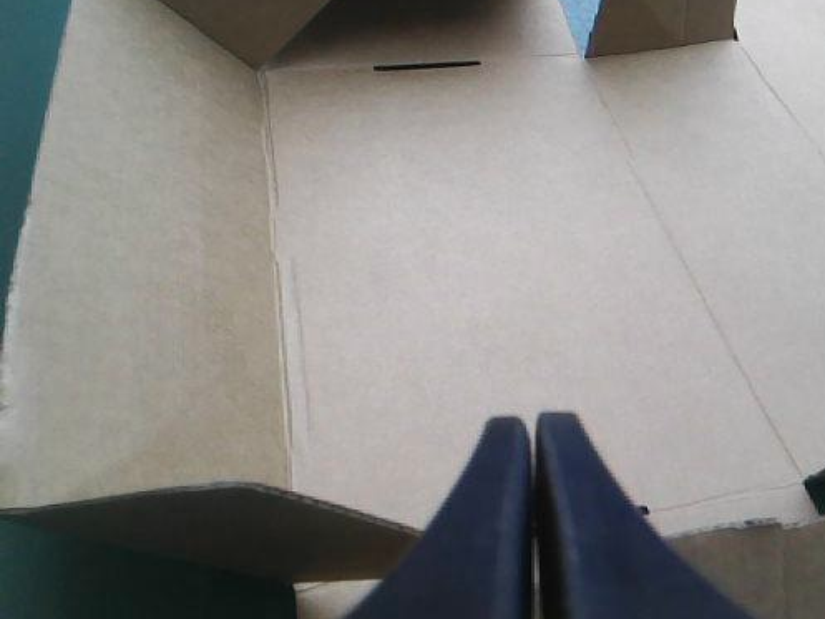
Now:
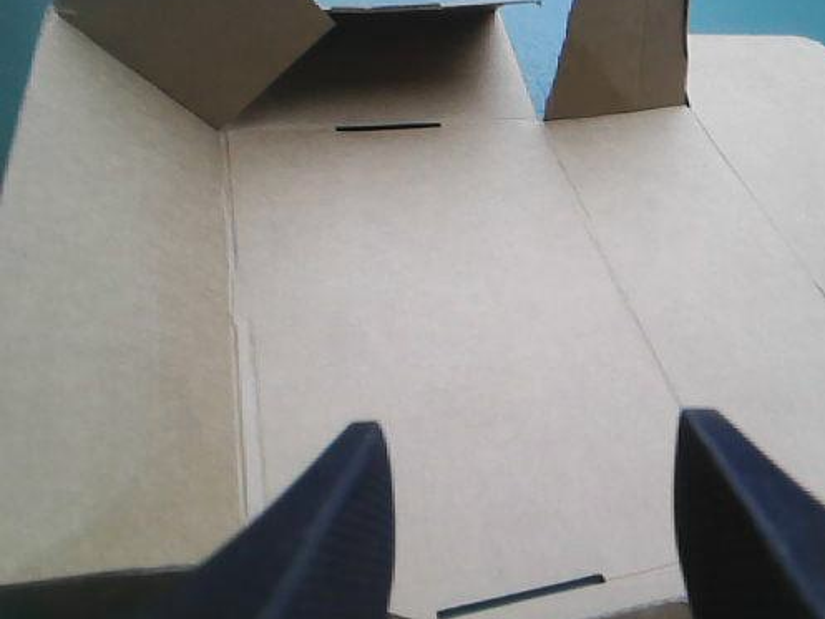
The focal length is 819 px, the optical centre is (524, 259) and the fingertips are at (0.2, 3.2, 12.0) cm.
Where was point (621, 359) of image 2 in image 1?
[665, 296]
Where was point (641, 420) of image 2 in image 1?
[686, 356]
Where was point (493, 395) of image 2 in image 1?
[536, 332]
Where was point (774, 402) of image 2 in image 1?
[824, 337]
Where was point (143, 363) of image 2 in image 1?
[187, 297]
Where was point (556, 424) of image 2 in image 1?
[599, 360]
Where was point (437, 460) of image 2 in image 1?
[479, 394]
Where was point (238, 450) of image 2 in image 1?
[282, 383]
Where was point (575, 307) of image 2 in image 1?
[618, 245]
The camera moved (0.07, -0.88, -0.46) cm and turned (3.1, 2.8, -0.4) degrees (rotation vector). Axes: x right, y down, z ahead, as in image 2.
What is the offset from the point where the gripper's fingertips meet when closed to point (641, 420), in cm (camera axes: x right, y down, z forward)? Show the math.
Same point in image 1: (686, 356)
Lens distortion: small
Without the rotation = (686, 356) rotated by (-3.1, -2.8, 0.4) degrees = (645, 401)
Disparity in y = 401 - 420 = -19 px
Pixels from centre = 401 - 259 = 142 px
Depth = (focal length * move down - pixels from centre * move ahead) / disparity = (819 * (-0.88) - 142 * (-0.46)) / (-19) = (-720.72 - (-65.32)) / (-19) = -655.4 / (-19) = 34.5 cm
Right of the camera = (x - centre x) * depth / focal length = (641 - 524) * 34.5 / 819 = 4.9 cm
Down from the camera = (y - centre y) * depth / focal length = (420 - 259) * 34.5 / 819 = 6.8 cm
From the fingertips = (right, down, depth) - fingertips = (4.9, 6.8, 34.5) - (0.2, 3.2, 12.0) = (4.7, 3.6, 22.5) cm
Would the fingertips close on that exact spot? no
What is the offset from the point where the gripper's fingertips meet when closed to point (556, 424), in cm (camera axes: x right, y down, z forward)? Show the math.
Same point in image 1: (599, 360)
Lens distortion: small
Without the rotation = (599, 360) rotated by (-3.1, -2.8, 0.4) degrees = (558, 405)
Disparity in y = 405 - 424 = -19 px
Pixels from centre = 405 - 259 = 146 px
Depth = (focal length * move down - pixels from centre * move ahead) / disparity = (819 * (-0.88) - 146 * (-0.46)) / (-19) = (-720.72 - (-67.16)) / (-19) = -653.56 / (-19) = 34.4 cm
Right of the camera = (x - centre x) * depth / focal length = (556 - 524) * 34.4 / 819 = 1.3 cm
Down from the camera = (y - centre y) * depth / focal length = (424 - 259) * 34.4 / 819 = 6.9 cm
From the fingertips = (right, down, depth) - fingertips = (1.3, 6.9, 34.4) - (0.2, 3.2, 12.0) = (1.1, 3.7, 22.4) cm
Would the fingertips close on that exact spot? no
